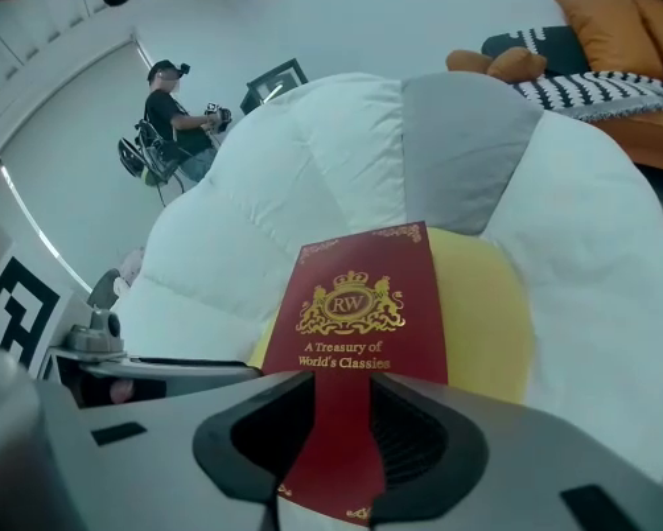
Say the depth of the book at (363,301). I need it in cm. -> 18.0
If I drew a straight line from the spot at (281,333) to the book at (363,301), how long would it be? I need it in cm. -> 9.2
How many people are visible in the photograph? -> One person is visible in the photograph.
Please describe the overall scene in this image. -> A dark red book with gold lettering and a crest lies on a puffy white, grey and yellow surface, with the jaws of a gripper in the foreground. In the background, a person wearing a dark cap and dark shirt holds a device near a pale wall. Orange cushions and a black-and-white patterned textile appear at the upper right.
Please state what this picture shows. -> The picture shows a gripper in front of a red book with gold decoration, which rests on a large, puffy surface of white, grey and yellow panels.
